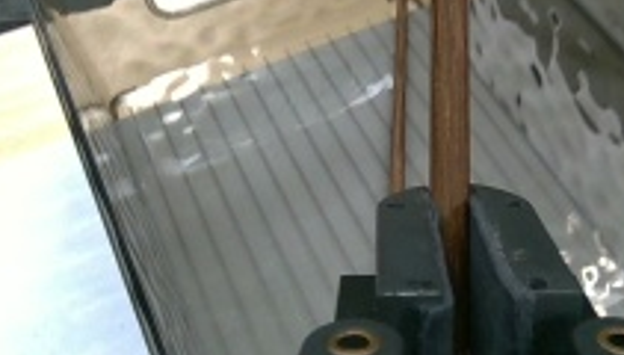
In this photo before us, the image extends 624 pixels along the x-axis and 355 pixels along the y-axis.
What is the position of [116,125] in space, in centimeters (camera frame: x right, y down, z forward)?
(-7.8, -2.1, 27.5)

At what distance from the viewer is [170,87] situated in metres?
0.28

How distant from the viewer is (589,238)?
8.93 inches

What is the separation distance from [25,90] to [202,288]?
0.13 meters

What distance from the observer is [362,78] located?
0.28 meters

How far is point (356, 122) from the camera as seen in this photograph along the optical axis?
10.44 inches

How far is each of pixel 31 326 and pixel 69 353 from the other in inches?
0.72

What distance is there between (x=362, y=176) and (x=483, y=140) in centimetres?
5.2

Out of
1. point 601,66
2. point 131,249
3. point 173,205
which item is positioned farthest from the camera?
point 173,205

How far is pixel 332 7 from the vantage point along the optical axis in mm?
296

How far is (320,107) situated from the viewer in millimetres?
271

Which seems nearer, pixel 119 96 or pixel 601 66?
pixel 601 66

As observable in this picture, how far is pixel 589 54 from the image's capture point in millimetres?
196

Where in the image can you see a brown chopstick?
[450, 63]

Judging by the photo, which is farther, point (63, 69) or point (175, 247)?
point (175, 247)

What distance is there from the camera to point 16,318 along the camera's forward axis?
236mm

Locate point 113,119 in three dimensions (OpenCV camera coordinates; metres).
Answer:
(-0.080, -0.023, 0.277)
